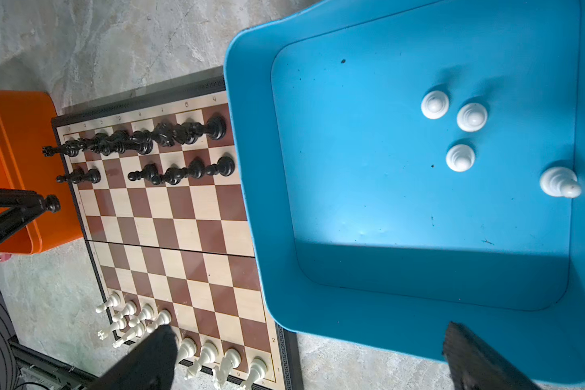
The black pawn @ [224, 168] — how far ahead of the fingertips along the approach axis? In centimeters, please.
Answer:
14.3 cm
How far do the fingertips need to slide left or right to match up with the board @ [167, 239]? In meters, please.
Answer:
Left: 0.144 m
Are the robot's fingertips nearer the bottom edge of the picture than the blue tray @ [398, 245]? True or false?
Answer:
True
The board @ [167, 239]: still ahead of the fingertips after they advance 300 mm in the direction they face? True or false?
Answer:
False
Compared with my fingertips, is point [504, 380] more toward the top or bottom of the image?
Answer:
Bottom
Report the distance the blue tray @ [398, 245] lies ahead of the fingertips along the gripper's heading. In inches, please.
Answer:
3.9 in
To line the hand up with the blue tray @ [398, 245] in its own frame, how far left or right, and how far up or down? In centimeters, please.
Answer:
Right: 6.8 cm, down: 4.0 cm
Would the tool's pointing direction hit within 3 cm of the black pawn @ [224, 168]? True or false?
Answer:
False
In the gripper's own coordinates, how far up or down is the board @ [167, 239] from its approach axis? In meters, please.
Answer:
Down: 0.088 m
